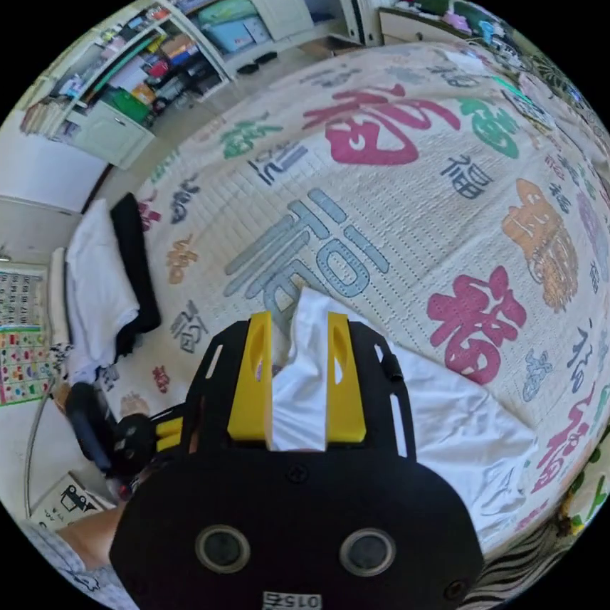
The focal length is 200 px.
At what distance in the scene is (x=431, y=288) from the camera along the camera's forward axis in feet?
0.62

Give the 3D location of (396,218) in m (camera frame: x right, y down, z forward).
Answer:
(0.103, -0.098, 0.202)

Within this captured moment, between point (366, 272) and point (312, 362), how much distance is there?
4.49 inches

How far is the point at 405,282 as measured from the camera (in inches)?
7.73

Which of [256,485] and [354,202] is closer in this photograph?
[256,485]

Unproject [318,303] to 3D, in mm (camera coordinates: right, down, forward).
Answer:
(15, -2, 216)

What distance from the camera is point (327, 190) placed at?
0.22m

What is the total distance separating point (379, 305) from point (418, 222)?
10.6cm

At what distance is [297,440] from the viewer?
0.687 feet

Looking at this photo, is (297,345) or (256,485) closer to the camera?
(256,485)

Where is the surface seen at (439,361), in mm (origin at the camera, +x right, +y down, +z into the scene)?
(145, 58, 181)

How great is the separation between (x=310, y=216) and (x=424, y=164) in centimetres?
16.7

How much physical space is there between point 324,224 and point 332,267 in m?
0.05

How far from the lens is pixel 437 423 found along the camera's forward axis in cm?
17.3

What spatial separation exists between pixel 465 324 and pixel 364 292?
0.393 ft

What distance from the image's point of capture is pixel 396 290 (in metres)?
0.20

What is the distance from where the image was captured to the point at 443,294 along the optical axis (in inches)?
7.30

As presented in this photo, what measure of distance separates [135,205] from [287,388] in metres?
0.49

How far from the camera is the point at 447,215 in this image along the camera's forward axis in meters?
0.19

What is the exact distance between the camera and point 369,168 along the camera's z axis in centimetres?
21.2

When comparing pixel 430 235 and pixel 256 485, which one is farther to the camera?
pixel 430 235
